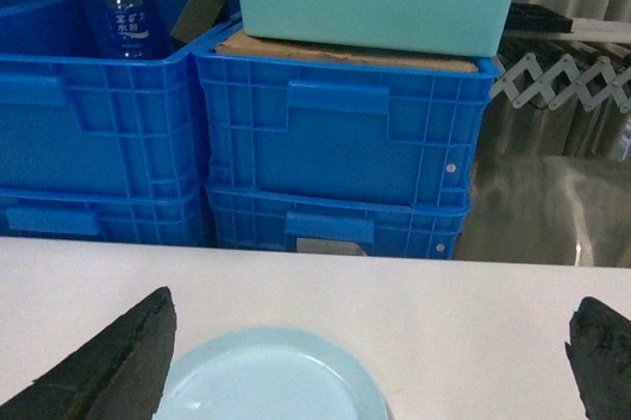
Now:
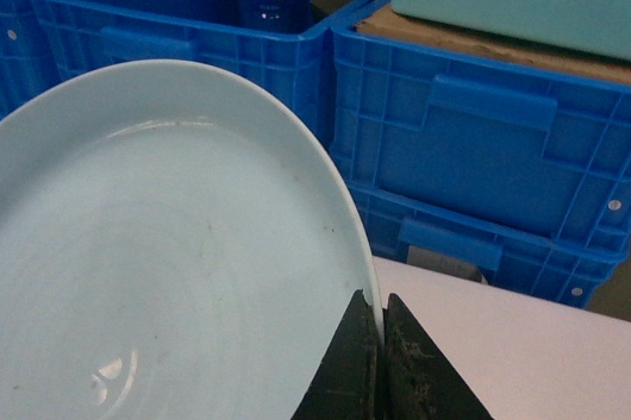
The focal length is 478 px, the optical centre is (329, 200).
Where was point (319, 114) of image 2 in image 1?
[194, 131]
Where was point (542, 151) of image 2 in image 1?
[387, 133]
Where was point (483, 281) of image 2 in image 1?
[365, 254]
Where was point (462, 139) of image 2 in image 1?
[322, 133]
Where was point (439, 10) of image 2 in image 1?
[285, 28]
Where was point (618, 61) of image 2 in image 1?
[433, 55]
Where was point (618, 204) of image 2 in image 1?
[453, 166]
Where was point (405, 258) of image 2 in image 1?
[295, 249]
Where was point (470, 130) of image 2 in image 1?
[327, 124]
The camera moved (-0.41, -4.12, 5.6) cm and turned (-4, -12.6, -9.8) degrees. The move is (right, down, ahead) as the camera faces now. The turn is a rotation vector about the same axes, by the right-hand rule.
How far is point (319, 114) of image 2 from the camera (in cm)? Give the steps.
Same point in image 1: (194, 131)
Lens distortion: small
Corrected for the turn = (194, 131) rotated by (4, 12.6, 9.8) degrees = (317, 87)
Disparity in y = 87 - 114 = -27 px
Pixels from centre = 87 - 200 = -113 px
Depth = (focal length * move down - pixels from centre * move ahead) / disparity = (478 * (-4.12) - (-113) * 5.6) / (-27) = (-1969.36 - (-632.8)) / (-27) = -1336.56 / (-27) = 49.5 cm
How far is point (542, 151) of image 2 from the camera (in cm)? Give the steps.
Same point in image 1: (387, 133)
Lens distortion: small
Corrected for the turn = (387, 133) rotated by (4, 12.6, 9.8) degrees = (514, 115)
Disparity in y = 115 - 151 = -36 px
Pixels from centre = 115 - 200 = -85 px
Depth = (focal length * move down - pixels from centre * move ahead) / disparity = (478 * (-4.12) - (-85) * 5.6) / (-36) = (-1969.36 - (-476)) / (-36) = -1493.36 / (-36) = 41.5 cm
